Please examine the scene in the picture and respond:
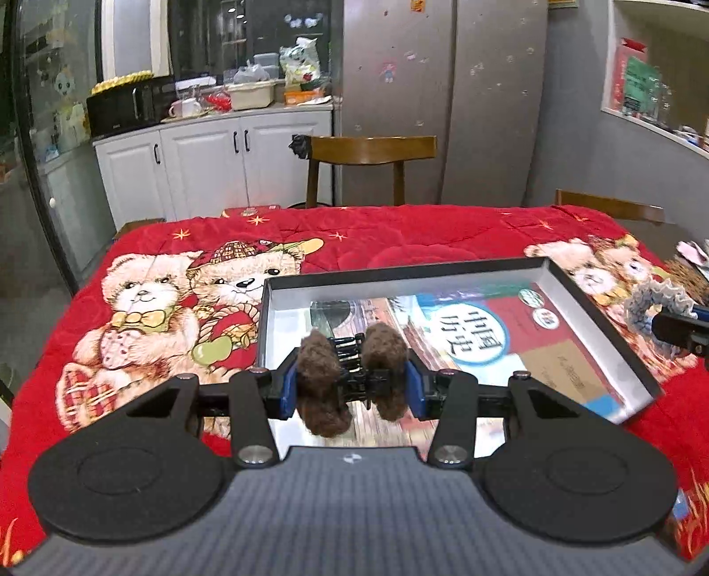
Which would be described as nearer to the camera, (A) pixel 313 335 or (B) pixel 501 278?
(A) pixel 313 335

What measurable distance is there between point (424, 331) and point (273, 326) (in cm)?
13.7

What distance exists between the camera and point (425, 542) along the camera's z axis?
3.8 cm

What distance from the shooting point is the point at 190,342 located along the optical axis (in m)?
0.284

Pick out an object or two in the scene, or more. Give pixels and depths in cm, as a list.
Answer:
- black tray (590, 306): 28.3 cm

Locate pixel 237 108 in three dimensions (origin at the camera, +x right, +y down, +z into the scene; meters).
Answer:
(-0.594, -0.863, 1.452)

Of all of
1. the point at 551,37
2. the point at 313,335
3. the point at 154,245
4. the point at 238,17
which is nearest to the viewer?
the point at 313,335

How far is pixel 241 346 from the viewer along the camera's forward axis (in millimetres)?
283

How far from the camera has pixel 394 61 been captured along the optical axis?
106.1 cm

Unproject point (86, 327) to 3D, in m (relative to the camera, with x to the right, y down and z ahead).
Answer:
(-0.300, 0.054, 0.277)

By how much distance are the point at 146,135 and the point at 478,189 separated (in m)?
1.688

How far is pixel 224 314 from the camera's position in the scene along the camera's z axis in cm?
31.6

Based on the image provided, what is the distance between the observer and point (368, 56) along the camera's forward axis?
3.420 feet

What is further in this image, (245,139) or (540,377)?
(245,139)

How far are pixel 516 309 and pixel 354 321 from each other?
0.171 meters

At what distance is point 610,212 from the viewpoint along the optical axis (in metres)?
0.690

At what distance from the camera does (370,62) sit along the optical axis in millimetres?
1058

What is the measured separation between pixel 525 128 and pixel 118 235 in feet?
7.193
